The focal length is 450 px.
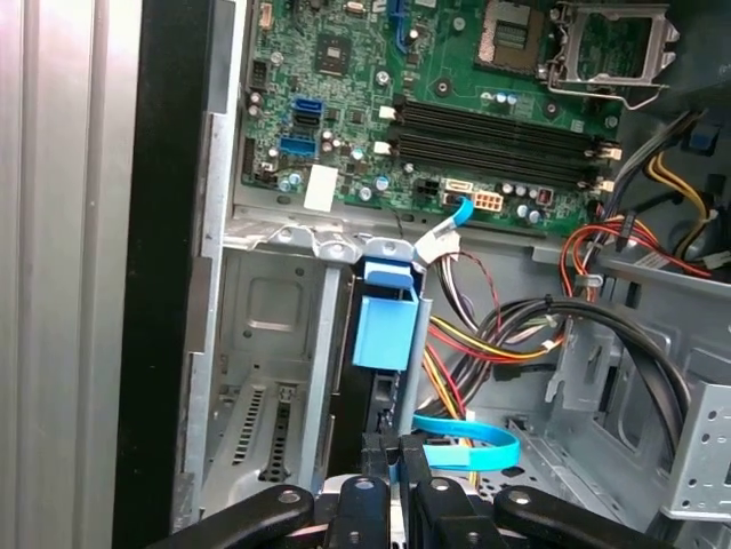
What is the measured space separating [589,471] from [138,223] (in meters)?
0.30

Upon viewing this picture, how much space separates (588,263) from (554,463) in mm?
139

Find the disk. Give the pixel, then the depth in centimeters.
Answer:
(383, 329), 16.7 centimeters

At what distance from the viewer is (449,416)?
0.877ft

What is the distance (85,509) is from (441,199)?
349 millimetres

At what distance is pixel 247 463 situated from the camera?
221 millimetres

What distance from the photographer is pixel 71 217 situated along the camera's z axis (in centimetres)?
29.8

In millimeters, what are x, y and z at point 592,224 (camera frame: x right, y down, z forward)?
(149, -37, 294)

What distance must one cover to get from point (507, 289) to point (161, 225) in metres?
0.26

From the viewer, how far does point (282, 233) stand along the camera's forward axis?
157mm

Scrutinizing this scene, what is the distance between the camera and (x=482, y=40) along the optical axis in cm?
28.9

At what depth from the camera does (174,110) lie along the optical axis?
0.13m

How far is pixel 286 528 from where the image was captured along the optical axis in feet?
0.31

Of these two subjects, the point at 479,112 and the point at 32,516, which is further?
the point at 32,516

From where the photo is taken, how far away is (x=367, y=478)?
117mm

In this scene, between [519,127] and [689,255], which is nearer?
[519,127]

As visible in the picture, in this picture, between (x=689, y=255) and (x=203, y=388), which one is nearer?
(x=203, y=388)

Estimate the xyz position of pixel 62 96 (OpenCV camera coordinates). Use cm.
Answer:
(-19.4, -11.7, 28.5)
